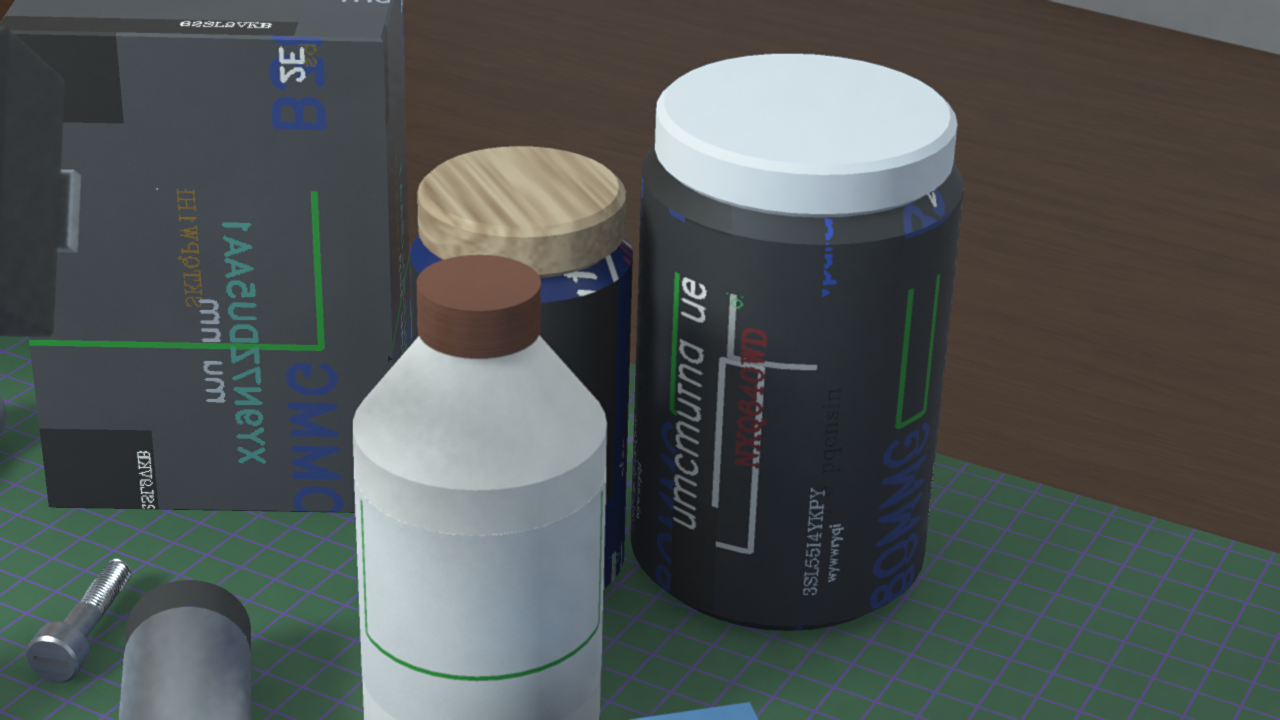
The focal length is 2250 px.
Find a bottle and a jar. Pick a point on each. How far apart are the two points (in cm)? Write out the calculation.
Bottle: pixel (480, 512), depth: about 53.9 cm
Jar: pixel (792, 336), depth: about 59.0 cm
Difference across the image: about 8.9 cm
Depth difference = 59.0 - 53.9 = 5.1 cm
Distance = sqrt(difference across the image^2 + depth difference^2) = sqrt(8.9^2 + 5.1^2) = 10.3 cm
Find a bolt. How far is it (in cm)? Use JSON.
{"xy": [69, 636], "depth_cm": 60.8}
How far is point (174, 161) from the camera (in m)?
0.63
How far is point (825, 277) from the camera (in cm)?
58.1
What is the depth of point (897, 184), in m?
0.58
